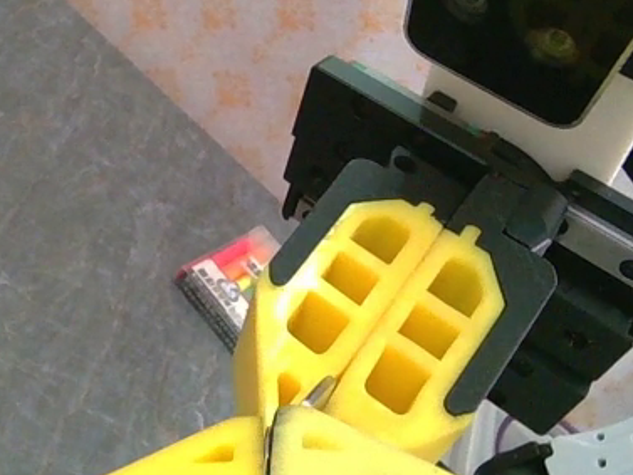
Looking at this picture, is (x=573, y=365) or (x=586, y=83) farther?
(x=573, y=365)

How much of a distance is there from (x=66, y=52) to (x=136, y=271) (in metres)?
0.278

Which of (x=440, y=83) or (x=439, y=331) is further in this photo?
(x=440, y=83)

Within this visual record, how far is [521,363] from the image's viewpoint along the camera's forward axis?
0.594 feet

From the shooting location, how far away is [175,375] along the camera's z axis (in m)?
0.510

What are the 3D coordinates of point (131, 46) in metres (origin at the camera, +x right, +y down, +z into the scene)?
(-0.231, -0.239, 0.799)

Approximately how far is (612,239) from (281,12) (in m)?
0.632

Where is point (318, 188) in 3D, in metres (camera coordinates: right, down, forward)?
(0.000, -0.014, 0.191)

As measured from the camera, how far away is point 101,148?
0.614 metres

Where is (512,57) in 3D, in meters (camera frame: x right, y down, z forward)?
(0.038, -0.035, 0.131)

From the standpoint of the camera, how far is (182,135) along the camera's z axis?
71.7cm

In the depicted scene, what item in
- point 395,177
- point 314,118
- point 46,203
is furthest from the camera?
point 46,203

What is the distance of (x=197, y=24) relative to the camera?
0.763m

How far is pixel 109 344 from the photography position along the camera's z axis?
1.596 ft

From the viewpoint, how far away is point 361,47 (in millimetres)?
721

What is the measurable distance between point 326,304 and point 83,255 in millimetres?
430

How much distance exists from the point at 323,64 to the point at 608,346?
9.9 cm

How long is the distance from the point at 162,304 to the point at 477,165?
43.0 centimetres

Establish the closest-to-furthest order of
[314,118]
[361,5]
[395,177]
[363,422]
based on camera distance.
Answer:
[363,422], [395,177], [314,118], [361,5]

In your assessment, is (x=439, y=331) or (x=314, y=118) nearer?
(x=439, y=331)

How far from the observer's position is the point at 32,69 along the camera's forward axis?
0.620 m

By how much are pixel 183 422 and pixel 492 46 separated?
0.419m

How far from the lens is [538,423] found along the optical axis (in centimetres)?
18.9
